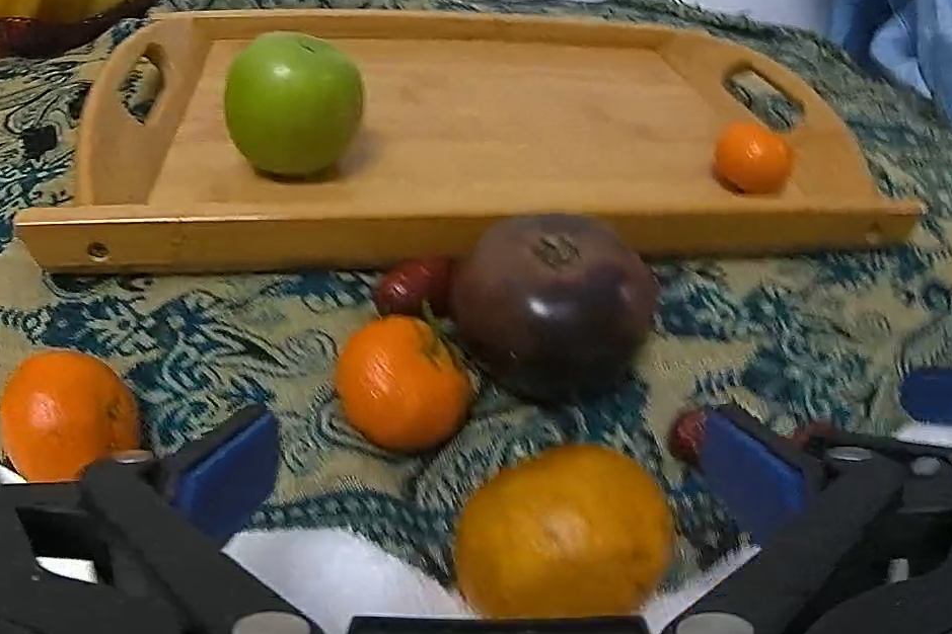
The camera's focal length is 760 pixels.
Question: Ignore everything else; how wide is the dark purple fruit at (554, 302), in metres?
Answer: It measures about 0.061 metres.

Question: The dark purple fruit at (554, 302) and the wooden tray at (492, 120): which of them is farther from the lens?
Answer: The more distant is the wooden tray.

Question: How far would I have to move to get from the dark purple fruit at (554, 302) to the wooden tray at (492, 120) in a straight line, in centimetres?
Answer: Roughly 18.1 centimetres.

